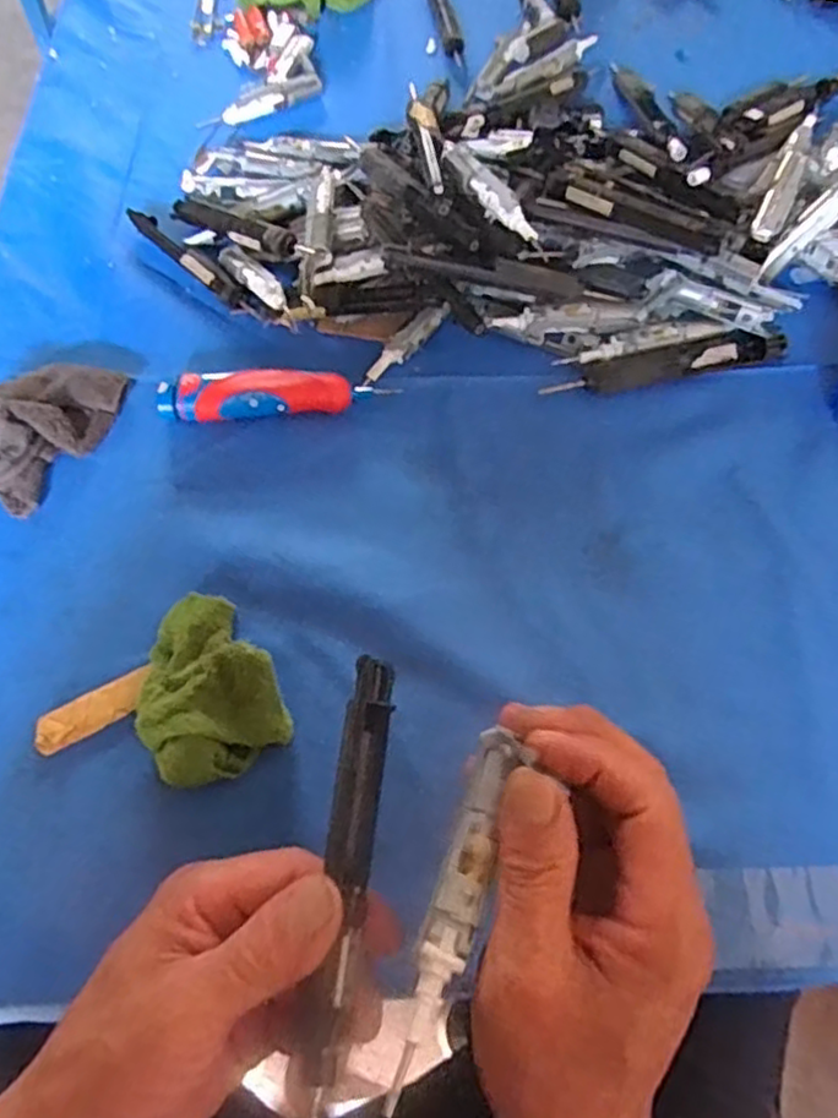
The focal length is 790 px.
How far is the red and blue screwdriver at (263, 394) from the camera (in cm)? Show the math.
Edges: (155, 405), (401, 391)
Actual size across the view ≈ 16.7 cm
Apparent size = √((401 − 155)² + (405 − 391)²) = 246 px
Distance = focal length × actual size / apparent size = 790 × 16.7 / 246 = 53.6 cm
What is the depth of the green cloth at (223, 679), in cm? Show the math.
Edges: (195, 593), (195, 789)
Actual size across the view ≈ 10.6 cm
Apparent size = 789 − 593 = 196 px
Distance = focal length × actual size / apparent size = 790 × 10.6 / 196 = 42.7 cm
